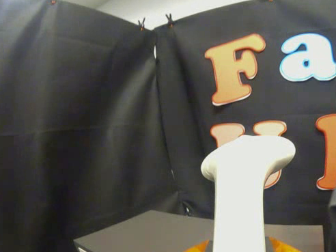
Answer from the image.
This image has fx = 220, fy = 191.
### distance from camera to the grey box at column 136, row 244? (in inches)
17.1 in

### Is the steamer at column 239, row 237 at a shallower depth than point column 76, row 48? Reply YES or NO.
YES

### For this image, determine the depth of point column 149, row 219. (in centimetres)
60.2 cm

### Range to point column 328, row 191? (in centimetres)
64.2 cm

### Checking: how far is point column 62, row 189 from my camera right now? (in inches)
26.9 in

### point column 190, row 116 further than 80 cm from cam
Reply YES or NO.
YES

